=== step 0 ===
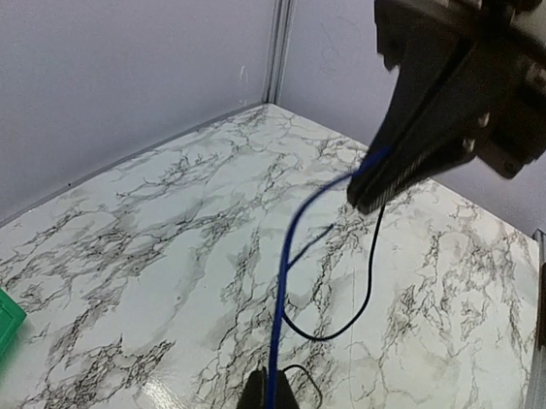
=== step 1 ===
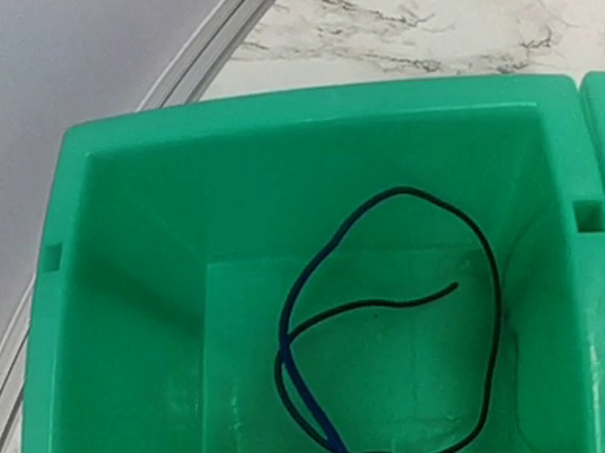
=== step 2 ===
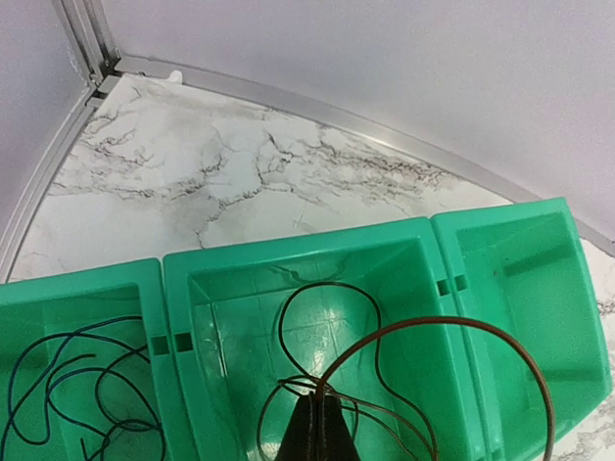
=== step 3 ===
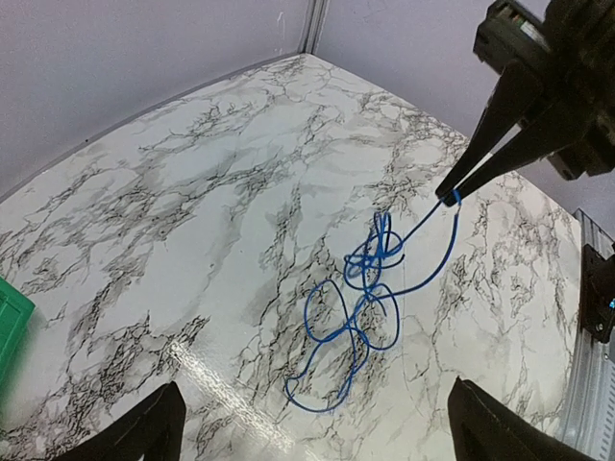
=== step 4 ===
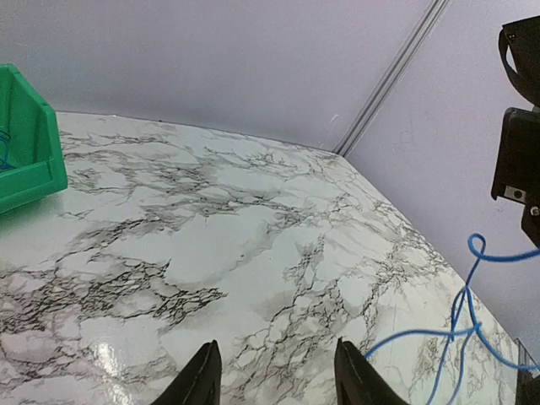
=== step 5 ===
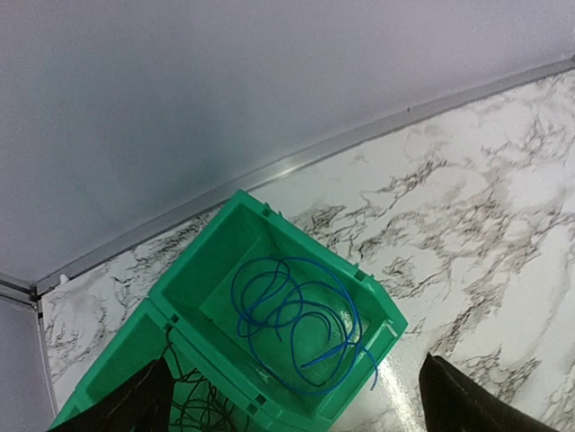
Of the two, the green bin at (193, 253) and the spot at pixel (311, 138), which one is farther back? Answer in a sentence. Of the green bin at (193, 253) and the spot at pixel (311, 138), the one sitting further away is the spot at pixel (311, 138).
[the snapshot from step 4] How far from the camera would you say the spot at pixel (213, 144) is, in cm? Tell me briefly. The spot at pixel (213, 144) sits 45.3 centimetres from the camera.
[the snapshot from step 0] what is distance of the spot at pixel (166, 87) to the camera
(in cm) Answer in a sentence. Looking through the camera, the spot at pixel (166, 87) is about 56.4 centimetres away.
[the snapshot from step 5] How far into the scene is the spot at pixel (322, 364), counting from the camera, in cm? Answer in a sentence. The estimated depth of the spot at pixel (322, 364) from the camera is 25.8 centimetres.
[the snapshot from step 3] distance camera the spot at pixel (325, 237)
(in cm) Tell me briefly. The depth of the spot at pixel (325, 237) is 35.4 centimetres.
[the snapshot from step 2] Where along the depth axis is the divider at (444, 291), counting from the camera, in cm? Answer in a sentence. The distance from the camera to the divider at (444, 291) comes out to 14.2 centimetres.
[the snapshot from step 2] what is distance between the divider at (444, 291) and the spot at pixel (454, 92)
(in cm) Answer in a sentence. The straight-line distance between the divider at (444, 291) and the spot at pixel (454, 92) is 16.5 centimetres.
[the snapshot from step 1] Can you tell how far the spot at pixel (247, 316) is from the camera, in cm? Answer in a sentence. From where the picture was taken, the spot at pixel (247, 316) is about 17.4 centimetres away.
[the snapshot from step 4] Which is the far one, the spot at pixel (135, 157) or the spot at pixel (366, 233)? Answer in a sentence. Between the spot at pixel (366, 233) and the spot at pixel (135, 157), the one that lies farther from the camera is the spot at pixel (366, 233).
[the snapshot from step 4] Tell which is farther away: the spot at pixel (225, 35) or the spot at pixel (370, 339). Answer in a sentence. Between the spot at pixel (225, 35) and the spot at pixel (370, 339), the object deeper in the scene is the spot at pixel (225, 35).
